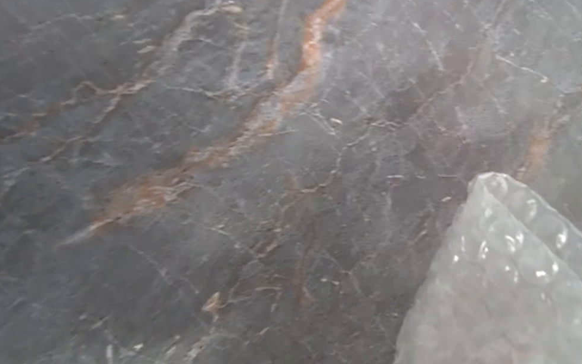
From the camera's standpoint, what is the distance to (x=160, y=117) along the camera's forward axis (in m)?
0.141

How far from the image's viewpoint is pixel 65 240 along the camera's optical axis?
13.7 cm

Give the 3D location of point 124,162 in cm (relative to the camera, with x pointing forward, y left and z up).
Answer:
(14.0, 4.9, 0.6)

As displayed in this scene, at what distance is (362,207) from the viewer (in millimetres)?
151

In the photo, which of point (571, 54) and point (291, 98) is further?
point (571, 54)

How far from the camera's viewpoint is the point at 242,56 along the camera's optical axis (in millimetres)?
146

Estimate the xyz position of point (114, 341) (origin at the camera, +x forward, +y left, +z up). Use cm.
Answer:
(13.8, 5.1, -4.5)

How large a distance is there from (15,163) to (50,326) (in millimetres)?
45

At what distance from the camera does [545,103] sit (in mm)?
167

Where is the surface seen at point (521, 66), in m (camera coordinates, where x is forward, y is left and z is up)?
(0.165, -0.106, 0.050)

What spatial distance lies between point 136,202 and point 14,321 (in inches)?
1.69

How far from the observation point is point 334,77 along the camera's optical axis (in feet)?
0.494

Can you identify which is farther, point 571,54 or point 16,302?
point 571,54

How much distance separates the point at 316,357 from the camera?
0.147 meters

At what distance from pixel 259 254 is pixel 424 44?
10.1cm

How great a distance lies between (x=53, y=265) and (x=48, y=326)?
0.053ft

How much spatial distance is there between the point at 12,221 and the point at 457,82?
0.157 m

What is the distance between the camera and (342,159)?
0.494 feet

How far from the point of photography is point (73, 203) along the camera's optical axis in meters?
0.137
